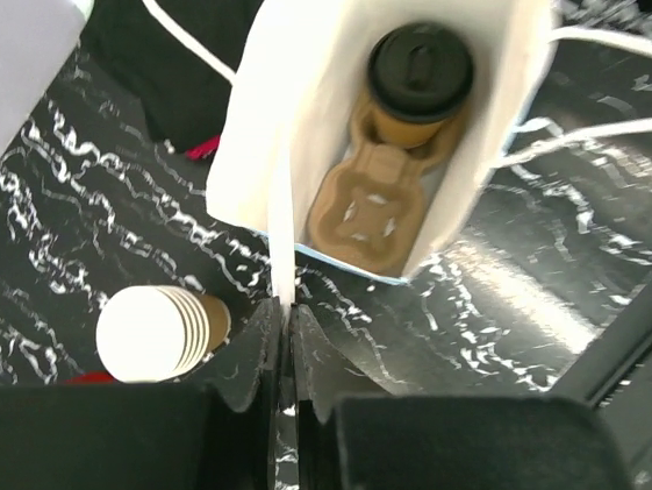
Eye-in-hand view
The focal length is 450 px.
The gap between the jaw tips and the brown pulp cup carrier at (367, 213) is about 0.360 m.
